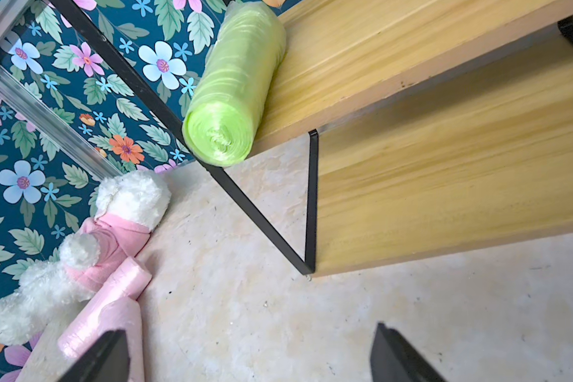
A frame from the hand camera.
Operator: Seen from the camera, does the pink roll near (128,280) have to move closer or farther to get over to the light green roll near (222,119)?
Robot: closer
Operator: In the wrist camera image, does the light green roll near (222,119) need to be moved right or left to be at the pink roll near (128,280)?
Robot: left
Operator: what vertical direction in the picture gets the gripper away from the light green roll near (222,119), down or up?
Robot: down
